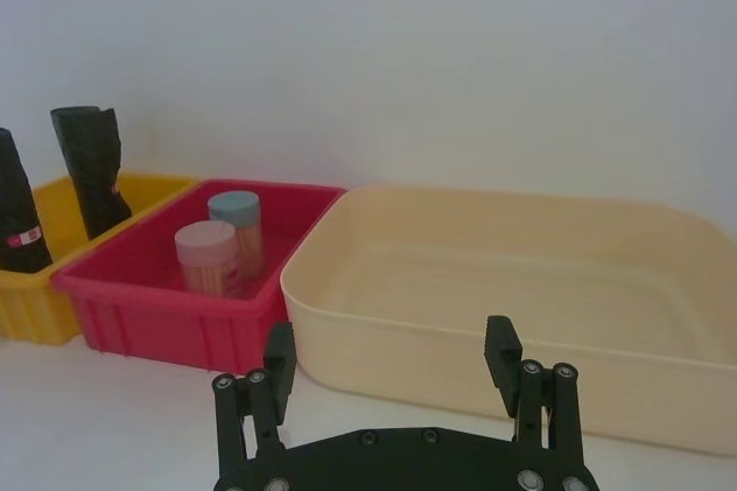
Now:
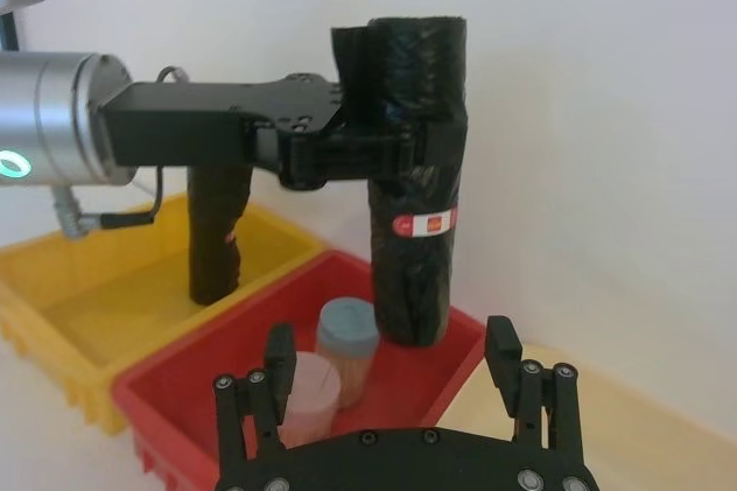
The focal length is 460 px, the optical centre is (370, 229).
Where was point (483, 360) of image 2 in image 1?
[343, 200]
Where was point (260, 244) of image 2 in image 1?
[143, 201]
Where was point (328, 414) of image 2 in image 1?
[233, 249]
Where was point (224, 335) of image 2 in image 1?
[133, 242]
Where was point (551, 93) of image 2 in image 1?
out of view
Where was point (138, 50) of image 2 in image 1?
out of view
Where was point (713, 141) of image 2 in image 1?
out of view
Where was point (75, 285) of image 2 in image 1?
out of view
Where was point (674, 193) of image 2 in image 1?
[418, 33]
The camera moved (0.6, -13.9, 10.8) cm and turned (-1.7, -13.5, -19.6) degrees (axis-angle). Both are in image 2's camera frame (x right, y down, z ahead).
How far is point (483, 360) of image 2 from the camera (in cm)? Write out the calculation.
In image 1: (343, 200)
Lens distortion: small
Corrected for the turn = (343, 200) rotated by (1.7, 13.5, 19.6) degrees = (464, 197)
Parallax in y = 197 - 360 = -163 px
Pixels from centre = 197 - 229 = -32 px
Depth = (focal length × move down - pixels from centre × move ahead) / parallax = (460 × (-13.9) - (-32) × 10.8) / (-163) = (-6394 - (-345.6)) / (-163) = -6048.4 / (-163) = 37.1 cm
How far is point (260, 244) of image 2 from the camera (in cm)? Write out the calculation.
In image 1: (143, 201)
Lens distortion: small
Corrected for the turn = (143, 201) rotated by (1.7, 13.5, 19.6) degrees = (286, 139)
Parallax in y = 139 - 244 = -105 px
Pixels from centre = 139 - 229 = -90 px
Depth = (focal length × move down - pixels from centre × move ahead) / parallax = (460 × (-13.9) - (-90) × 10.8) / (-105) = (-6394 - (-972)) / (-105) = -5422 / (-105) = 51.6 cm
